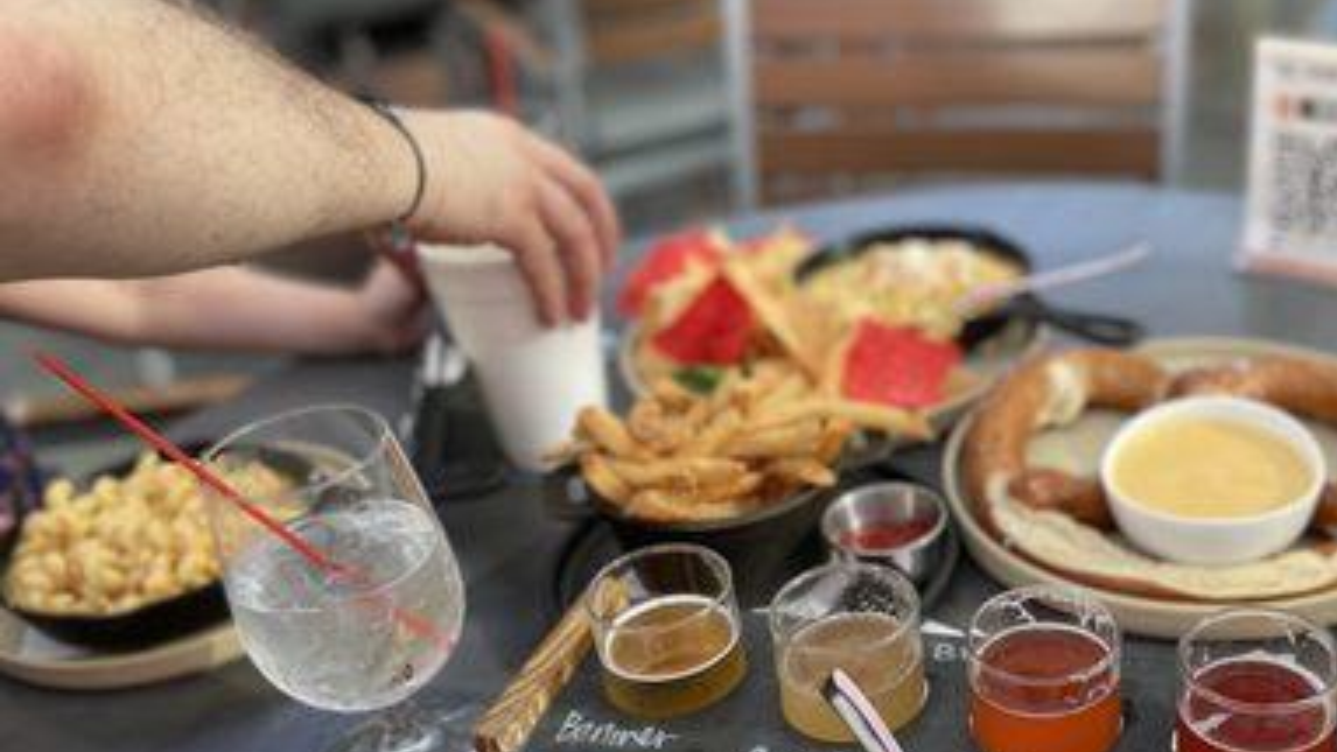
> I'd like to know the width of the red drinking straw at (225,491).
Probably around 0.2 inches.
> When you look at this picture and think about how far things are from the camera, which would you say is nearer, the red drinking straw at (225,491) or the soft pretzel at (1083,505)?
Should be the red drinking straw.
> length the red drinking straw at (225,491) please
Around 8.3 inches, longest side.
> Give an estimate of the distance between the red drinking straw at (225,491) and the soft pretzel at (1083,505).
I'd say 15.7 inches.
